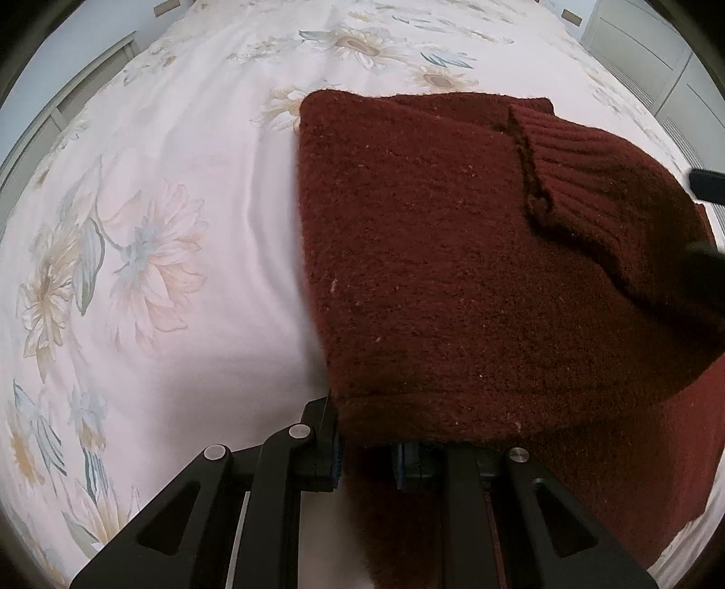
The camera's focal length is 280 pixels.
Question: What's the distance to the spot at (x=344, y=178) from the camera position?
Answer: about 10.5 cm

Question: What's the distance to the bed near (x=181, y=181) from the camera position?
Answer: about 13.3 cm

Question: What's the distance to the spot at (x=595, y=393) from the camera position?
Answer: about 8.4 cm

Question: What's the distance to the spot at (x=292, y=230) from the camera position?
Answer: about 12.3 cm

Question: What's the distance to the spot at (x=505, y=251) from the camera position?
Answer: about 9.9 cm

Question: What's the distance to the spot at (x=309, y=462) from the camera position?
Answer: about 6.6 cm

